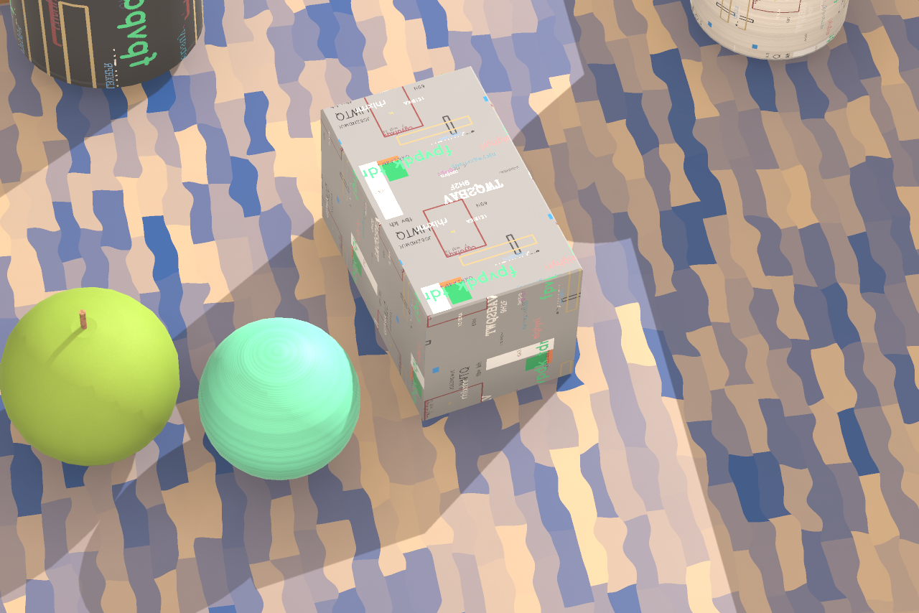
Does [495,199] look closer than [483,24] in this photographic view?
Yes

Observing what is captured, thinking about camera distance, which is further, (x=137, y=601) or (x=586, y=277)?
(x=586, y=277)

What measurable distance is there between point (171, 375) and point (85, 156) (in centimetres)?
16.8

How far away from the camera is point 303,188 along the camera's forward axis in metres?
1.35

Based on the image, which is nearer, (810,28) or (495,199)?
(495,199)

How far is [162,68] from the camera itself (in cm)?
137.5

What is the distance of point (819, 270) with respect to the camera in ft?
4.37

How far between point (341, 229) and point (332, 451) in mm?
126

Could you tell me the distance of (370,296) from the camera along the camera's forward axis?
1.30 metres

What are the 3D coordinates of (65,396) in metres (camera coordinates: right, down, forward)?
(-0.158, 0.036, 1.208)

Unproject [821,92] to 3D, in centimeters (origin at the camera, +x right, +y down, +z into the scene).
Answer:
(16.7, -9.9, 139.4)

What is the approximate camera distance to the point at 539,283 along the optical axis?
1.23m

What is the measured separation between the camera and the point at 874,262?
1334 millimetres

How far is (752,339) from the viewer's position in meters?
1.31

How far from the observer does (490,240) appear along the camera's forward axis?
1242mm

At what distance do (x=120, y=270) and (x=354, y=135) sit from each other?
0.416ft

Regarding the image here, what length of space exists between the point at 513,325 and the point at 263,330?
105 millimetres
